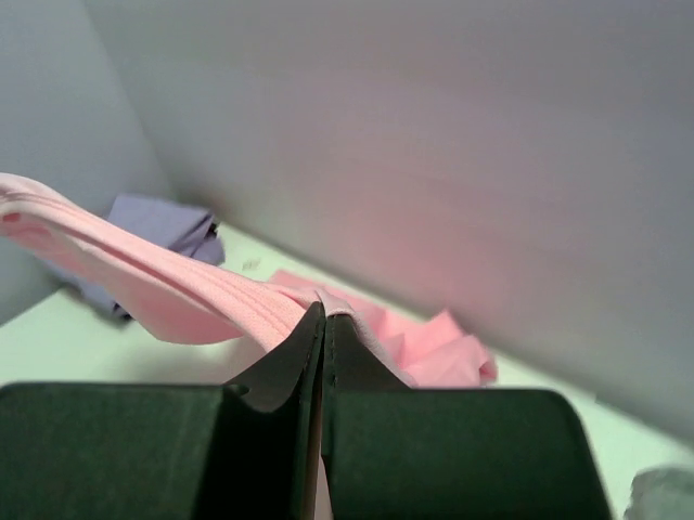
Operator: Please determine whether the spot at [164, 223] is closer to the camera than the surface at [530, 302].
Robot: no
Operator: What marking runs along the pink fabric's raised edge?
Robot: Lines of stitching or ribbing run along its edge.
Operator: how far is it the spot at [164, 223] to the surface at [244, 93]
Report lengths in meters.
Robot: about 0.289 m
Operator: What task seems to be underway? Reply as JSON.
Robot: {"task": "picking up or handling a piece of fabric"}
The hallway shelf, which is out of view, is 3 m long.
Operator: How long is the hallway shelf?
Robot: The hallway shelf is 3 m long.
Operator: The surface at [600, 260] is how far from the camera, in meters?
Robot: about 0.385 m
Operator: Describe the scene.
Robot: A dark gripper holds part of a pink piece of fabric above a pale surface. A crumpled purple-grey fabric item lies at the left, and a grey object is partly visible at the lower right. Plain grey walls stand behind them.
